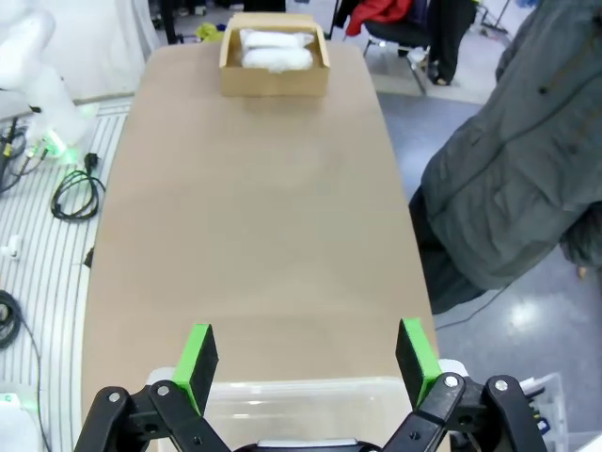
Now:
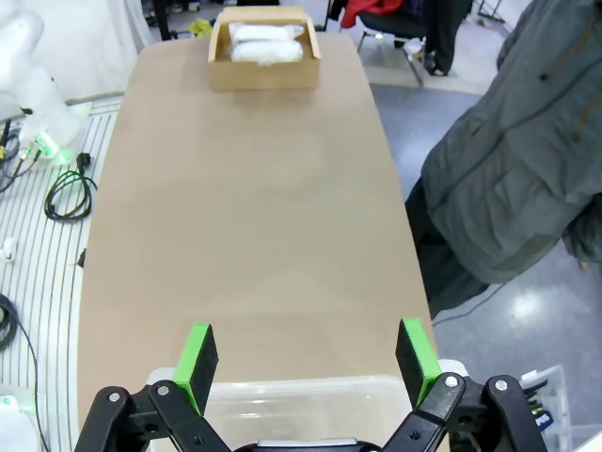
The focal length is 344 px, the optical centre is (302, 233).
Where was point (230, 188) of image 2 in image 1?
[239, 192]
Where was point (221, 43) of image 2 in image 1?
[232, 49]
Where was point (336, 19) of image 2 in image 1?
[341, 26]
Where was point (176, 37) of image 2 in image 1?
[182, 40]
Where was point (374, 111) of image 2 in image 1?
[380, 120]
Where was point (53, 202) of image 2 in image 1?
[59, 201]
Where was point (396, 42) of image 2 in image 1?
[400, 51]
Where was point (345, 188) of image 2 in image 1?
[352, 195]
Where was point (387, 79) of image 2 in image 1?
[390, 87]
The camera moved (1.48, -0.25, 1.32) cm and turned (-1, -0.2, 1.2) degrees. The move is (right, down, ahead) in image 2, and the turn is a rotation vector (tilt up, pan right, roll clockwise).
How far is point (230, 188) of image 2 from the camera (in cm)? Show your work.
In image 1: (239, 192)
Lens distortion: small
Without the rotation = (239, 192) rotated by (1, 0.2, -1.2) degrees = (239, 187)
Disparity in x = 239 − 230 = 9 px, too small to triangulate
Estimated depth ≈ 61.8 cm
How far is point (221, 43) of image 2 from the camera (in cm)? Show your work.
In image 1: (232, 49)
Lens distortion: too large to triangulate
Estimated depth ≈ 76.1 cm
